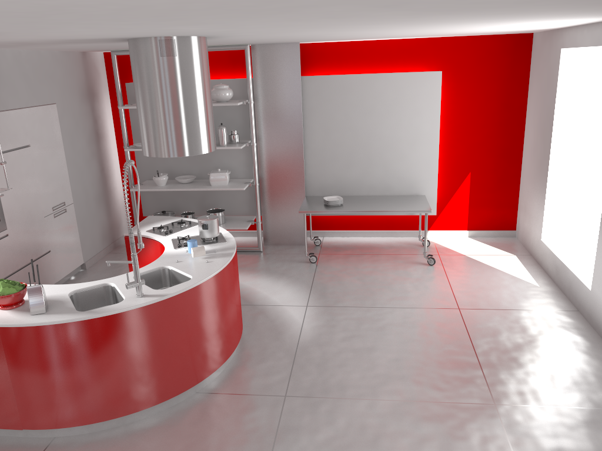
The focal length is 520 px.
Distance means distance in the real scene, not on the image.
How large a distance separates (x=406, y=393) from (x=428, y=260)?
2580 millimetres

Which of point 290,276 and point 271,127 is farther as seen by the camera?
point 271,127

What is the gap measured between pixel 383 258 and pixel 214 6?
474cm

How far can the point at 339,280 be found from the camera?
587 centimetres

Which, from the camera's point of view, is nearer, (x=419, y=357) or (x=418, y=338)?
(x=419, y=357)

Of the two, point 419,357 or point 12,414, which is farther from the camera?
point 419,357

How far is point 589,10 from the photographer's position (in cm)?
318

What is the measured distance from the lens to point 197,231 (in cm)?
493

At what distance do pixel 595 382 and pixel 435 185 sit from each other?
3.30 meters

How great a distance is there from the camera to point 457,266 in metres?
6.13

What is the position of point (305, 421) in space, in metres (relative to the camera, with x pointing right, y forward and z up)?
(0.03, 3.60, -1.35)

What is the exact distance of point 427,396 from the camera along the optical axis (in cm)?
381

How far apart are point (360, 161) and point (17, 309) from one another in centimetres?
441

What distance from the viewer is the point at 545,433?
133 inches

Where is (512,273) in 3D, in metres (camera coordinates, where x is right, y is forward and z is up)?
(2.39, 5.89, -0.54)

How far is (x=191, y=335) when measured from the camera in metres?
3.78

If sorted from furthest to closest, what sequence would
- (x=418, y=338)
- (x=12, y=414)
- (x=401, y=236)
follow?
(x=401, y=236) > (x=418, y=338) > (x=12, y=414)

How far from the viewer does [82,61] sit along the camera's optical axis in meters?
6.44

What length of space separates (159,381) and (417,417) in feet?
5.94

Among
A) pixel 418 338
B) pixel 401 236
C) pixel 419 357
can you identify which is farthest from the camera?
pixel 401 236

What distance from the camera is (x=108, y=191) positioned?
23.3 ft

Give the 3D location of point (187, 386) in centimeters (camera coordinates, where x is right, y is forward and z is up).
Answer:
(-83, 383, -118)

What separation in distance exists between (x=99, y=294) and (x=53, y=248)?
243 centimetres
